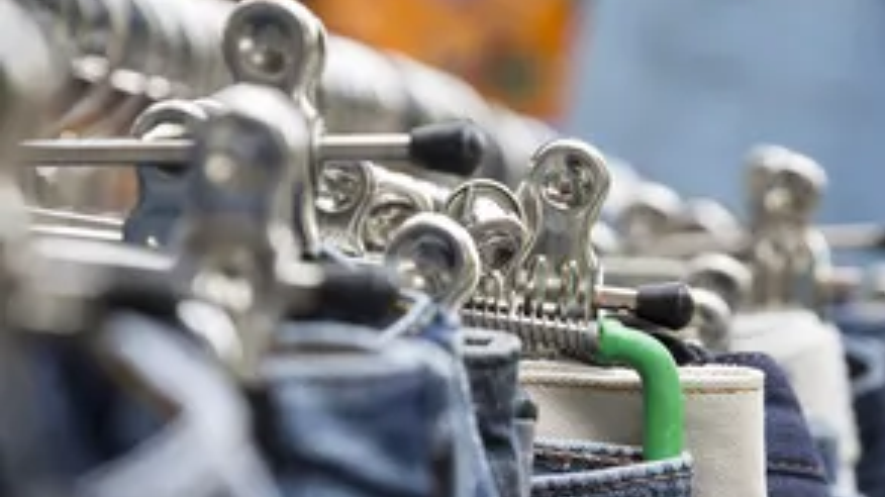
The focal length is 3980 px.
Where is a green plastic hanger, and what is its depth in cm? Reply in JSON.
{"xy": [653, 386], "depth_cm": 88.9}
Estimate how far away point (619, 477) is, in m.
0.870
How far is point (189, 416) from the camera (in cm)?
69.9
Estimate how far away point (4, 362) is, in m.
0.695
